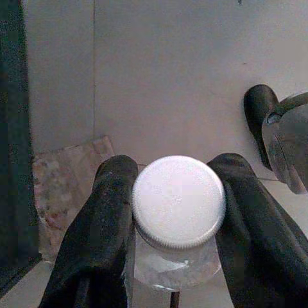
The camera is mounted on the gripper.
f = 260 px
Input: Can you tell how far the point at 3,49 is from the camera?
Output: That's 69cm.
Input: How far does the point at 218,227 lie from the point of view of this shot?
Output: 7cm.
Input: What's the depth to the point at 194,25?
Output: Roughly 61cm from the viewpoint.
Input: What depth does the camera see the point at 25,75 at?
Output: It's roughly 73cm from the lens.
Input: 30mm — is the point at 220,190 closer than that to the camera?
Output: Nope.
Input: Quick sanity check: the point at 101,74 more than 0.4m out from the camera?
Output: Yep.
